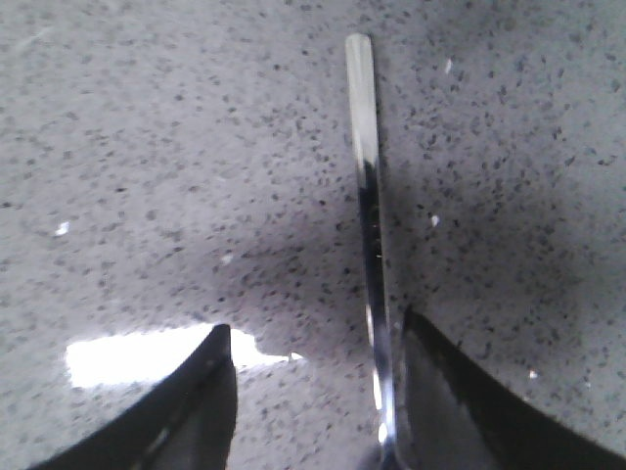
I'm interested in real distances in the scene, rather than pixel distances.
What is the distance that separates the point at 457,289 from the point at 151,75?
0.13 m

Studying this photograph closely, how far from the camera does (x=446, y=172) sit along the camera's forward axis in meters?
0.16

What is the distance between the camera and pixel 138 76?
16.6 cm

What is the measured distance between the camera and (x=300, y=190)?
0.17 m

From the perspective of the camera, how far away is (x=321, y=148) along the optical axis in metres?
0.16

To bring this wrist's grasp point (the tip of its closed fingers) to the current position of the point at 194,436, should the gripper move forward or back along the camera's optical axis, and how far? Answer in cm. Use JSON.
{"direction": "back", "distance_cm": 4.3}

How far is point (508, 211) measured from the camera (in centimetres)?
16.2

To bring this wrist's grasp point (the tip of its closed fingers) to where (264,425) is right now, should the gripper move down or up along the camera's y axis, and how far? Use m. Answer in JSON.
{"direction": "down", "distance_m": 0.038}

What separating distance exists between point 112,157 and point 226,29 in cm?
5.8

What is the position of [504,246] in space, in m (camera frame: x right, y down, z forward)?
(0.065, 0.008, 0.162)

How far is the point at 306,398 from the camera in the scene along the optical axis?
166mm

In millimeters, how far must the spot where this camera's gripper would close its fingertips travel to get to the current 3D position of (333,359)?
52

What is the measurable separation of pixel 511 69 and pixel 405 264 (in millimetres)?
73

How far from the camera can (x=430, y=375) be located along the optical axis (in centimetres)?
8.8

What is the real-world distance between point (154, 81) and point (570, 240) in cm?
15.0

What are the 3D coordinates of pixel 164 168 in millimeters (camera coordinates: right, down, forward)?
(-50, -19, 166)

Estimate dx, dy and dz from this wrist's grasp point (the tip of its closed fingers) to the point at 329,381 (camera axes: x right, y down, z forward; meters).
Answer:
(0.004, 0.022, 0.049)

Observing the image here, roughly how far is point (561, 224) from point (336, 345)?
0.279 feet

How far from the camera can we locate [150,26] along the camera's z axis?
16.6cm

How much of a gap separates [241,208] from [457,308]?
0.266ft

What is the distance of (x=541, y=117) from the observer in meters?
0.16

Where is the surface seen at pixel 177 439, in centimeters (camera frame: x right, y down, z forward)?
(-1.9, 3.1, 7.0)
